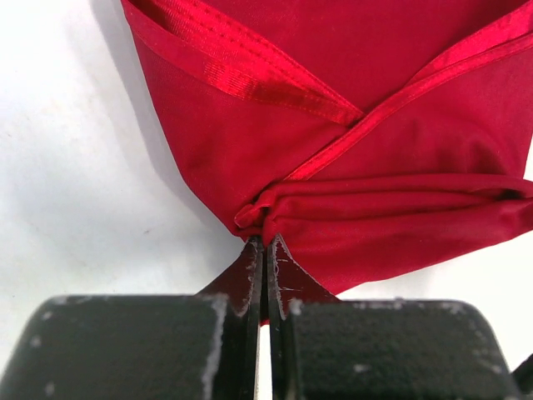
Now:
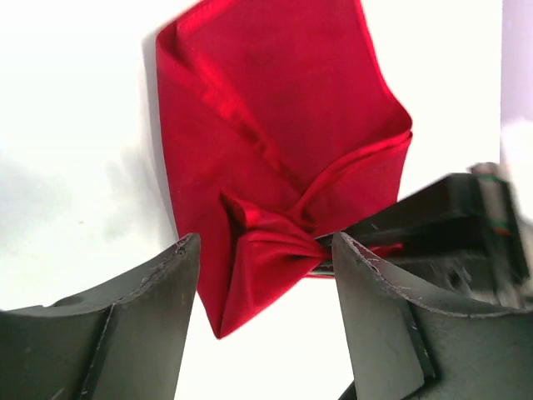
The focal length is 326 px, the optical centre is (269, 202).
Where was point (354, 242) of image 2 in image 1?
on the gripper
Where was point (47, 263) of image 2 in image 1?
[113, 269]
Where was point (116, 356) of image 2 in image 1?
on the gripper
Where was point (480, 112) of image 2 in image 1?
out of view
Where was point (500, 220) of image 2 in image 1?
out of view
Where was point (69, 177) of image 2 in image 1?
[133, 178]
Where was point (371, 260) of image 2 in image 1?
on the gripper
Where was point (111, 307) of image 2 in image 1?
on the gripper
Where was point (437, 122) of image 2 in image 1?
out of view
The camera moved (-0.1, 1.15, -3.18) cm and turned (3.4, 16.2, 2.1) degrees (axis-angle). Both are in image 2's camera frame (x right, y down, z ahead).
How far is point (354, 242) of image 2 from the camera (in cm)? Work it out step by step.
Same point in image 1: it moves with the camera, so can't triangulate
Estimated depth ≈ 12.6 cm
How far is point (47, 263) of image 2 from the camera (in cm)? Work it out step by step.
Same point in image 1: (113, 269)
Lens distortion: small
Corrected for the turn = (113, 269) rotated by (-3.4, -16.2, -2.1) degrees = (-23, 315)
Disparity in x = -23 - 47 = -70 px
Pixels from centre = -23 - 269 = -292 px
Depth = (focal length · move right - pixels from centre · move ahead) / disparity = (326 · (-0.1) - (-292) · (-3.18)) / (-70) = (-32.6 - 928.56) / (-70) = -961.16 / (-70) = 13.7 cm
